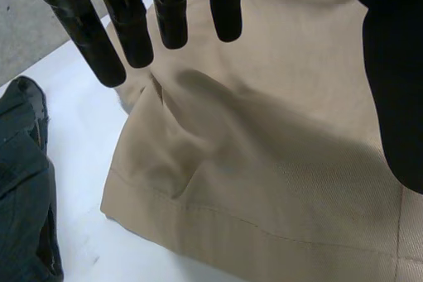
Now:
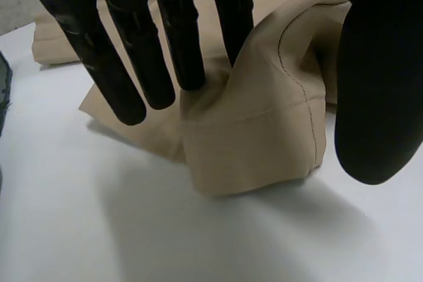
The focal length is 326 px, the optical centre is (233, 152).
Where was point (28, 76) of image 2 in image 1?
[58, 97]
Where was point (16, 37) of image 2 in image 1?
[41, 66]
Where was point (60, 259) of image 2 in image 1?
[98, 204]
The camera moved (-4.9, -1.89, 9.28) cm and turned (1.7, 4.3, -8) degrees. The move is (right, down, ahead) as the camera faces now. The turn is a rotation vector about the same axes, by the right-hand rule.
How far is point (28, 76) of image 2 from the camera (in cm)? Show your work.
Same point in image 1: (58, 97)
Lens distortion: small
With the camera's turn undone = (58, 97) rotated by (-1.7, -4.3, 8) degrees = (36, 78)
Shift in x = 36 − 28 = 8 px, too small to triangulate
Depth by eye ≈ 33.6 cm
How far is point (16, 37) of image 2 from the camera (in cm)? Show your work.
Same point in image 1: (41, 66)
Lens distortion: small
With the camera's turn undone = (41, 66) rotated by (-1.7, -4.3, 8) degrees = (22, 44)
Shift in y = 44 − 37 = 7 px, too small to triangulate
Depth by eye ≈ 49.6 cm
